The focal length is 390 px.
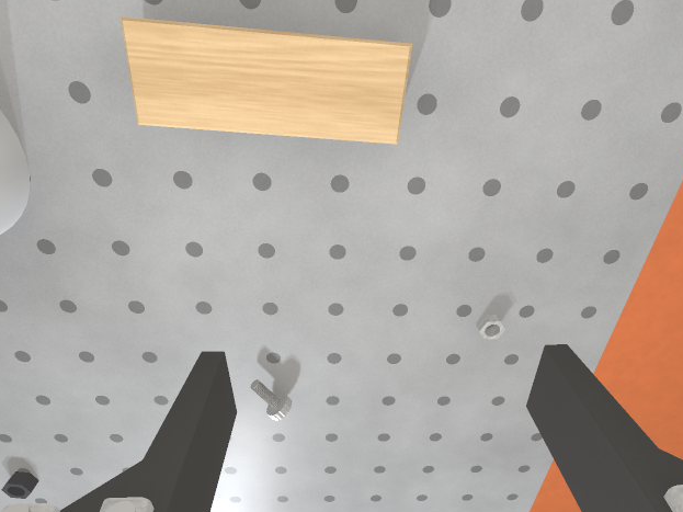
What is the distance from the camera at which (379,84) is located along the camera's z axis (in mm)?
110

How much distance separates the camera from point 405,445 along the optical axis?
210 mm

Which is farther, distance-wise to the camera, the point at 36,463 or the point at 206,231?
the point at 36,463

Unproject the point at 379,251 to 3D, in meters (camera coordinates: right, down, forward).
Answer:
(0.015, -0.002, 0.153)

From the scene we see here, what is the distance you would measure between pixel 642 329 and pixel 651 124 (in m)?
1.626

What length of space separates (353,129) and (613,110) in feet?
0.292

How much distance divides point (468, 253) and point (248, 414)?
133 mm

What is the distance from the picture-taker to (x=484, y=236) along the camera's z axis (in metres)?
0.151

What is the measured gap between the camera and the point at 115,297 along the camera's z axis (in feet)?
0.524

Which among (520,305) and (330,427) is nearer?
(520,305)

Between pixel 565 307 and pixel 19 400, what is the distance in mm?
256

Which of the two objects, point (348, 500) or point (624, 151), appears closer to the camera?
point (624, 151)

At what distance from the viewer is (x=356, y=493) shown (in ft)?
0.755

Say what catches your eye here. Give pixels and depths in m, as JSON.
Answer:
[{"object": "nut", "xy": [491, 331], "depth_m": 0.171}, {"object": "bolt", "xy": [274, 401], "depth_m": 0.180}, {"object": "block", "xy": [265, 81], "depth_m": 0.109}]

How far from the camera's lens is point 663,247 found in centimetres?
123.2

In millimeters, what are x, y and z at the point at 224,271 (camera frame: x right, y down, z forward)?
(-47, 6, 155)

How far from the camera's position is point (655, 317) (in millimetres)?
1368

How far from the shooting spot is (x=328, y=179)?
138 millimetres
